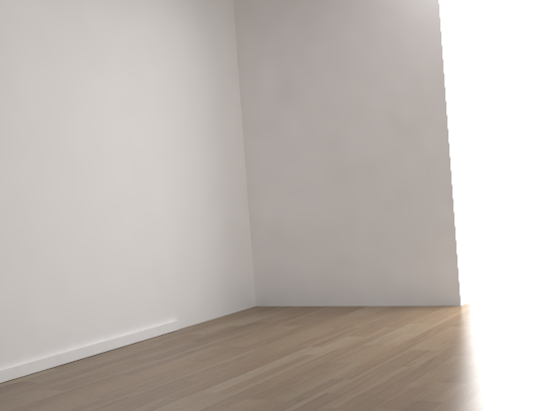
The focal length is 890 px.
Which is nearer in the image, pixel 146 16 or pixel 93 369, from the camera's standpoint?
pixel 93 369

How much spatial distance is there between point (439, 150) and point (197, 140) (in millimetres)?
1746

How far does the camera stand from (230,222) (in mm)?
6823

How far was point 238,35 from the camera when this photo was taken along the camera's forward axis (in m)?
6.99

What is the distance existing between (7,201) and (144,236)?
45.2 inches

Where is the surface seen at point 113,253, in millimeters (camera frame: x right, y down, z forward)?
(-1000, 300, 5702)

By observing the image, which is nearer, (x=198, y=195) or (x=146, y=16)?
(x=146, y=16)

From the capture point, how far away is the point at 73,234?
5.42m

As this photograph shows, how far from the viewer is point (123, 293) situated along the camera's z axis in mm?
5763

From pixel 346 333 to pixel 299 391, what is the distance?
145 cm

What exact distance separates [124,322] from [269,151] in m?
1.87

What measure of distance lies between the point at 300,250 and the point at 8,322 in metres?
2.48

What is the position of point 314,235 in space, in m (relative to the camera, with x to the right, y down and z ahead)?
(0.31, 0.23, 6.75)

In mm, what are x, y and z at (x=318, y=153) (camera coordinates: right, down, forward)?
(333, -393, 6691)

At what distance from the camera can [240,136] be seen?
700 cm

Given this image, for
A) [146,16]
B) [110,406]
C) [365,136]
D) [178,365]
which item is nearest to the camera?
[110,406]

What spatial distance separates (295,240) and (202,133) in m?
1.08

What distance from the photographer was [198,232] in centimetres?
647

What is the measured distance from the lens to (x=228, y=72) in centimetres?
690

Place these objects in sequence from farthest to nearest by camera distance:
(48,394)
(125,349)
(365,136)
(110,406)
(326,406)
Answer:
(365,136) > (125,349) > (48,394) > (110,406) > (326,406)

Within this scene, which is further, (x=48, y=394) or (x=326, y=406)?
(x=48, y=394)

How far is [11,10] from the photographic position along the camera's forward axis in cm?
510

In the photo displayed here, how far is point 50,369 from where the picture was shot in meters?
5.16
